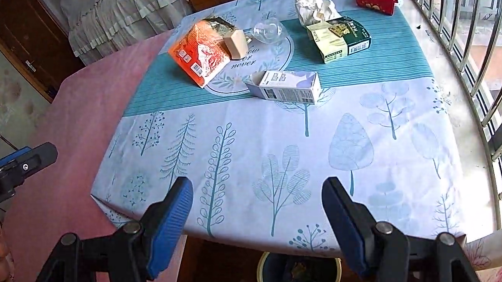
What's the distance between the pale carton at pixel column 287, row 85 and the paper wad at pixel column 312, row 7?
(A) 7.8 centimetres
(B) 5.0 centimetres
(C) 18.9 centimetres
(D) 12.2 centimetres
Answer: (C) 18.9 centimetres
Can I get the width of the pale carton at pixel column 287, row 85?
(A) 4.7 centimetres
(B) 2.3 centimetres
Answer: (A) 4.7 centimetres
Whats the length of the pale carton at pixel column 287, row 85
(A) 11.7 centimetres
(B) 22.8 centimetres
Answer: (A) 11.7 centimetres
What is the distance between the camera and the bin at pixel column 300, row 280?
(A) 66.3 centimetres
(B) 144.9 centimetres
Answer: (A) 66.3 centimetres
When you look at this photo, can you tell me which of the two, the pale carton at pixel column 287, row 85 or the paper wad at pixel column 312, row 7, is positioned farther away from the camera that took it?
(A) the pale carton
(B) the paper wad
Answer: (B) the paper wad
